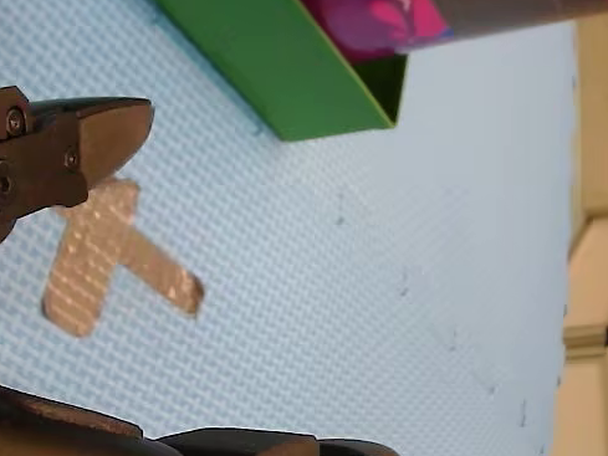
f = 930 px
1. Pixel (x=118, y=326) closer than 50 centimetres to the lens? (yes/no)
Yes
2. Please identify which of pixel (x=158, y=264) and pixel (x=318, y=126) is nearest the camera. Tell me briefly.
Should be pixel (x=158, y=264).
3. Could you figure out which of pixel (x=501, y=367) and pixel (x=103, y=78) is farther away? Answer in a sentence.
My answer is pixel (x=501, y=367).
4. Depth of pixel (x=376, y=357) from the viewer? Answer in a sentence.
That's 36.8 centimetres.
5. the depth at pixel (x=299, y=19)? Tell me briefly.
Somewhere near 27.3 centimetres.
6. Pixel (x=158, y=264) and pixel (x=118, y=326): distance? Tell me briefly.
About 2.6 centimetres.
